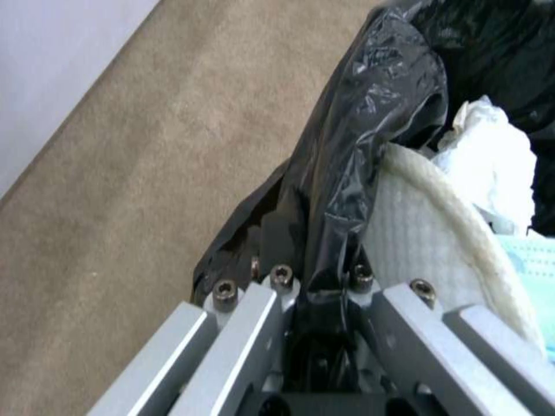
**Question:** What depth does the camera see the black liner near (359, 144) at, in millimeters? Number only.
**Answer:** 102

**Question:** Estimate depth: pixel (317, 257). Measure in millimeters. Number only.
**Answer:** 96

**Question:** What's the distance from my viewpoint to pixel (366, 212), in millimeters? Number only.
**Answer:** 101

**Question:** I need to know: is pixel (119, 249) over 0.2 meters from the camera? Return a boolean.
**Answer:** true

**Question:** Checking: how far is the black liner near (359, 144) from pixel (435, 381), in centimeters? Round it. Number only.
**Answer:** 6

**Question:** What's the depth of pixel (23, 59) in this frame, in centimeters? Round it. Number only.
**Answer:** 38

